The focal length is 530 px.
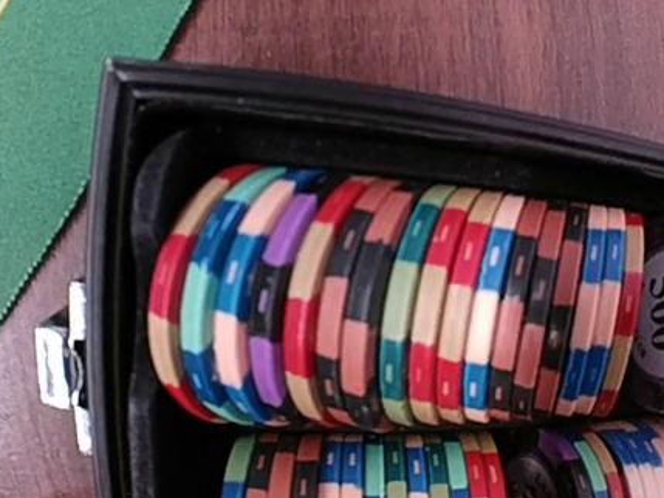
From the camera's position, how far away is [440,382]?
72 millimetres

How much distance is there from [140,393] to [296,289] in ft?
0.082

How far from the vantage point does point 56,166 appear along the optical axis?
0.091 m

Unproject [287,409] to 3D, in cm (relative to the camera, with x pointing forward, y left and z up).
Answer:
(7.0, 0.6, -2.2)

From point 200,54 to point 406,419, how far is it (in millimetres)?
75

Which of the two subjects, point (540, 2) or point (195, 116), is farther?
point (540, 2)

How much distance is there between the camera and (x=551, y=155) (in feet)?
0.247

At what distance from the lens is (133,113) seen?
2.54 inches

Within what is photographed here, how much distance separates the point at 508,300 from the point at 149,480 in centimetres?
5.6

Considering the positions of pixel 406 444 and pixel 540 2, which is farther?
pixel 540 2

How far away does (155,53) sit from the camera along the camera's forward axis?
9.1 cm

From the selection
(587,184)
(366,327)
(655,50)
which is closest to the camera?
(366,327)

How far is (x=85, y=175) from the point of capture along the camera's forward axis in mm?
92

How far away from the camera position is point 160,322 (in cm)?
6.2

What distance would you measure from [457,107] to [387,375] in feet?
0.124

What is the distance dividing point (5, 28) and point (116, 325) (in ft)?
0.220

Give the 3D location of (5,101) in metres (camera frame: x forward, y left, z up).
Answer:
(0.087, 0.065, 0.028)

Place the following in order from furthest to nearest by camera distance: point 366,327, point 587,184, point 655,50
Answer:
point 655,50 → point 587,184 → point 366,327

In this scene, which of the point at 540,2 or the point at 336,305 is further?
the point at 540,2

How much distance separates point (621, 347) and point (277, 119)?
0.062m

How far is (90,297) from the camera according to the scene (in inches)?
2.60

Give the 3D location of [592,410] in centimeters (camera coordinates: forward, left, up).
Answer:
(8.1, -4.5, -2.8)

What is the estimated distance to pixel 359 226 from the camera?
68 mm
